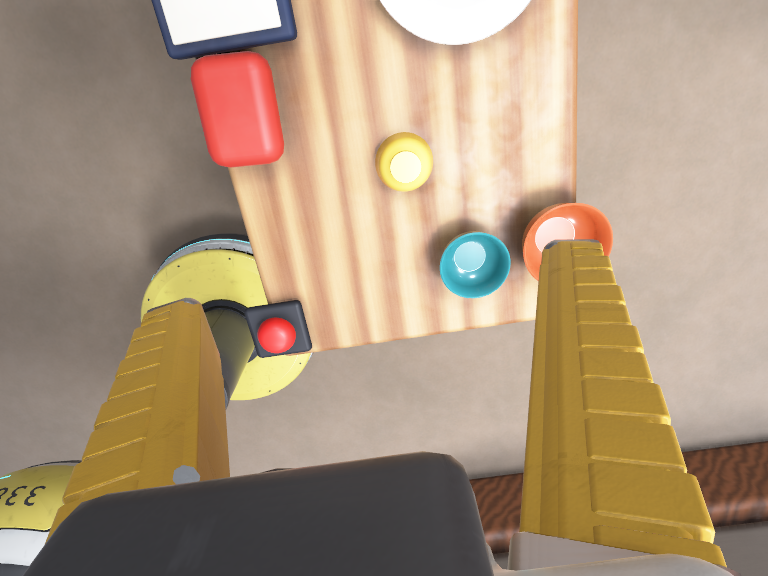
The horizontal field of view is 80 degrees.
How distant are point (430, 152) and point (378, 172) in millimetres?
62

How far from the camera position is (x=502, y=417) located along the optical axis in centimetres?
164.5

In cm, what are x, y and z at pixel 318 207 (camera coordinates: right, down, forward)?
(-7.7, -9.5, 53.7)

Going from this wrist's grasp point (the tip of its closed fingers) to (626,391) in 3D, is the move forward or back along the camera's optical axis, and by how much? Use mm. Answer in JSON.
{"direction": "back", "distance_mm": 88}

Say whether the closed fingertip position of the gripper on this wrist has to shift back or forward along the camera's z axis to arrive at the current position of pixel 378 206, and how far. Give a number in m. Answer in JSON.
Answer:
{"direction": "forward", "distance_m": 0.368}

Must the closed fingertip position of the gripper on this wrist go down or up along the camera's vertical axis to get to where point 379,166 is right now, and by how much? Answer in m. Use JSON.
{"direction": "up", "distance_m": 0.139}

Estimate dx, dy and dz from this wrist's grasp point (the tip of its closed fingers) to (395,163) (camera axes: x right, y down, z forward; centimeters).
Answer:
(1.6, -13.8, 31.6)

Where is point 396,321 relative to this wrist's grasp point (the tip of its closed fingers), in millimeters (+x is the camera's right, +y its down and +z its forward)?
(20, 39, 431)

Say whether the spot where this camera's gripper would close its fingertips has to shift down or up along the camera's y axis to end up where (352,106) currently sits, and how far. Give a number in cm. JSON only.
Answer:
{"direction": "up", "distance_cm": 20.2}

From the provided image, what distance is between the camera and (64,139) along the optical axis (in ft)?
4.073

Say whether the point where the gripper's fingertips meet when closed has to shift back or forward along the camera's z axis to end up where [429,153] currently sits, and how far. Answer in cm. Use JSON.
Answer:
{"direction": "forward", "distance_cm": 32.8}

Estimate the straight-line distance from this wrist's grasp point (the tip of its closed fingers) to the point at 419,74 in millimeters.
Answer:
391

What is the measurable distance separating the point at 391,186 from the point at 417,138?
0.058 metres

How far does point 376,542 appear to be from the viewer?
0.091ft

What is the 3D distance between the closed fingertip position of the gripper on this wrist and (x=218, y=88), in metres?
0.379

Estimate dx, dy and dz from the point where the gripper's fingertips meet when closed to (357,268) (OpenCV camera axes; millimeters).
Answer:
(-29, -30, 400)

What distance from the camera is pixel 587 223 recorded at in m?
0.532

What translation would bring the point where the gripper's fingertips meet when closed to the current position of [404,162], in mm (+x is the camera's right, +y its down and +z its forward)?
(26, -139, 316)

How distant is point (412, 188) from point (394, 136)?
5.9 cm

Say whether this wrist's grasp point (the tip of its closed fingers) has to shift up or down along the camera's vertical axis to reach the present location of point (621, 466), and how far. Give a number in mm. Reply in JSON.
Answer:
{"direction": "down", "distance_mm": 21}
